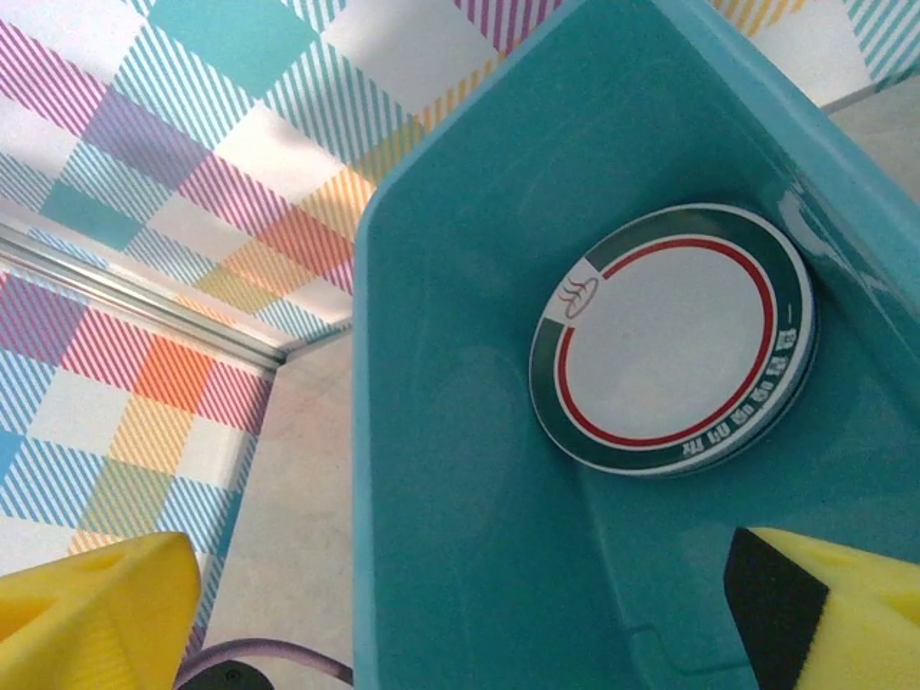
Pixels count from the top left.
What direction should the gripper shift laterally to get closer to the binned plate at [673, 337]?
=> Right
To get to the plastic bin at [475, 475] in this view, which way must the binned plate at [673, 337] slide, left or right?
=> Left
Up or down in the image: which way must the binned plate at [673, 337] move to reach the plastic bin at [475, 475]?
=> Down
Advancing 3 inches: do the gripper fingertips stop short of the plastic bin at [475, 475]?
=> Yes
